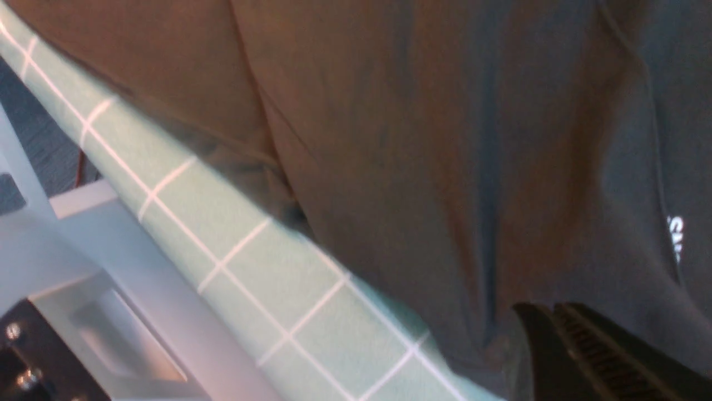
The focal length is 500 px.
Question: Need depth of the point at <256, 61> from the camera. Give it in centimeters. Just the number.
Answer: 27

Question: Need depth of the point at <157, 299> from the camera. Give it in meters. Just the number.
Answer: 0.51

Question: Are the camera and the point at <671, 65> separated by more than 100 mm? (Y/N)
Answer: Y

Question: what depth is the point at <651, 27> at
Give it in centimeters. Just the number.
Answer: 26

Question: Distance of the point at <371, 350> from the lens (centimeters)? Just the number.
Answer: 26

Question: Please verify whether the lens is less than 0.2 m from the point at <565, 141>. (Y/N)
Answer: N

